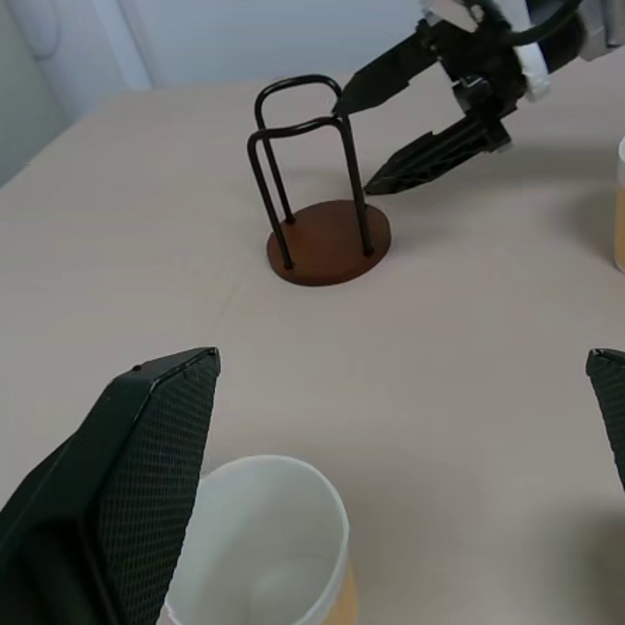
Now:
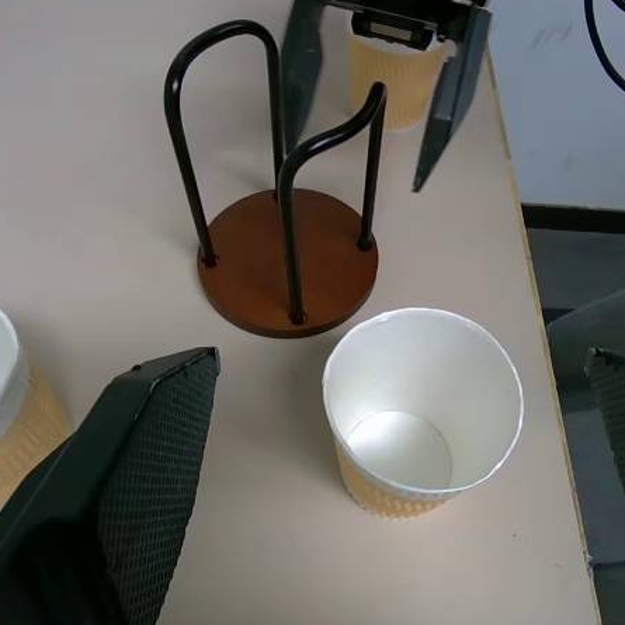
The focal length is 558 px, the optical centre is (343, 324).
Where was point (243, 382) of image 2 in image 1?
[523, 561]
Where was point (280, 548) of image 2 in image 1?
out of view
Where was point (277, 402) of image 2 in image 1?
[565, 590]
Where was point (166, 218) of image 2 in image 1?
[430, 374]
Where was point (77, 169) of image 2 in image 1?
[346, 325]
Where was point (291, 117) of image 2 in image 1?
moved
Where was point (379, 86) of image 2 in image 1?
moved
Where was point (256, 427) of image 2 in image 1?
[542, 618]
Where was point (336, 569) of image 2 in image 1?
out of view
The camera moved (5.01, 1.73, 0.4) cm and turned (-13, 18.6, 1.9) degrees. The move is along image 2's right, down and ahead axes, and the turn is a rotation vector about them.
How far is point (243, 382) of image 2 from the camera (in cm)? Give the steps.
Match in image 1: (523, 561)
Lens distortion: small
Corrected for the turn = (523, 561) rotated by (13, -18.6, -1.9) degrees = (335, 412)
Shift in x = 335 − 243 = 92 px
Pixels from centre = 335 − 343 = -8 px
Depth = (focal length × move right − pixels from centre × move ahead) / shift = (558 × 5.01 − (-8) × 0.4) / 92 = (2795.58 − (-3.2)) / 92 = 2798.78 / 92 = 30.4 cm
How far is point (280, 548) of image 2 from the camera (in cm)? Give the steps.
Match in image 1: out of view, so can't triangulate
Estimated depth ≈ 25.7 cm
